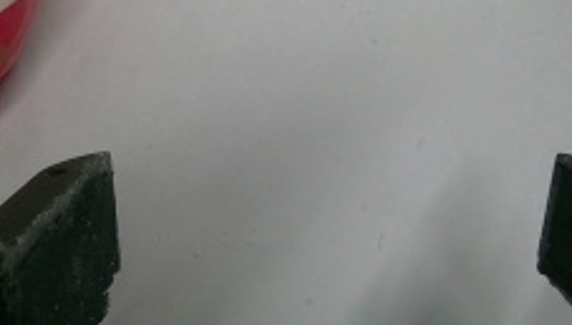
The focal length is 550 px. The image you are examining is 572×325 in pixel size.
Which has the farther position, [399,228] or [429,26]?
[429,26]

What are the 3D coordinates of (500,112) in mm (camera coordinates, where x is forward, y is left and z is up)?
(148, -58, 14)

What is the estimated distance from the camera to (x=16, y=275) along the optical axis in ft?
0.207

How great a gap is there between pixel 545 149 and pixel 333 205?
60 mm

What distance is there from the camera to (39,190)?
79mm

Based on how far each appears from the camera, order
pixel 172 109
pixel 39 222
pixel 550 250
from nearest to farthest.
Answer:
pixel 39 222, pixel 550 250, pixel 172 109

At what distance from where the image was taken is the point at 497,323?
11.9 centimetres

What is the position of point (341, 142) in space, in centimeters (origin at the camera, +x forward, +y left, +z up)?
(13.8, -1.4, 0.5)

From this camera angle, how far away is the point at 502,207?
0.133 metres

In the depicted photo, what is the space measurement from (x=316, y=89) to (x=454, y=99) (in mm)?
38

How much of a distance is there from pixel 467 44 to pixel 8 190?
128mm

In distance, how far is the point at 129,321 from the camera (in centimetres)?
11.3

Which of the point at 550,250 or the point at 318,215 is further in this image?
the point at 318,215

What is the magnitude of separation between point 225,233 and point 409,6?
0.300 ft

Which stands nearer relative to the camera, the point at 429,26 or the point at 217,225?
the point at 217,225

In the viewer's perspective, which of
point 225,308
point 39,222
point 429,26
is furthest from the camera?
point 429,26

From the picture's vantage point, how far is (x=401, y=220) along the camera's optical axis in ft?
0.422

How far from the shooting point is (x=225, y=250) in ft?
0.398

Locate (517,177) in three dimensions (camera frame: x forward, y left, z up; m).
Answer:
(0.138, -0.058, -0.004)

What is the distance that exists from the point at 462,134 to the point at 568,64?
0.046 metres

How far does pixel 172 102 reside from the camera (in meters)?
0.140

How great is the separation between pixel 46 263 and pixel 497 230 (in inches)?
3.96

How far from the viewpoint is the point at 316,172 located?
0.437 ft
